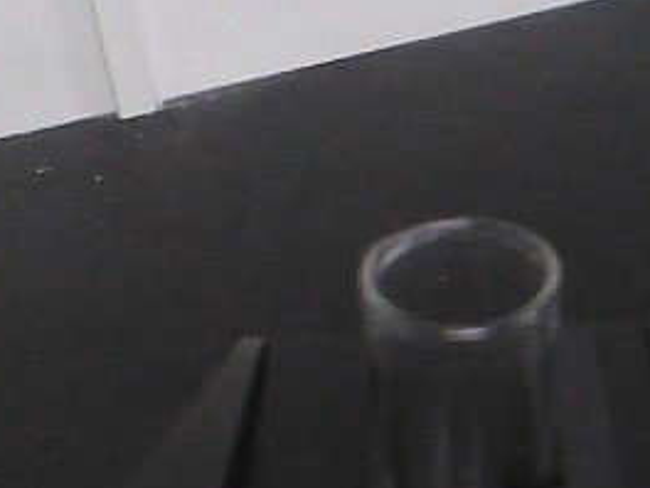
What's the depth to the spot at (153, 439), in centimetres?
53.8cm.
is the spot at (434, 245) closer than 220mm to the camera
Yep.
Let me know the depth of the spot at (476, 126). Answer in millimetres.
734mm.
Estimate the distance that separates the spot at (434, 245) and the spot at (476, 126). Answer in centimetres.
64.0cm.
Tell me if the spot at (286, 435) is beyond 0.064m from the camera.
Yep.
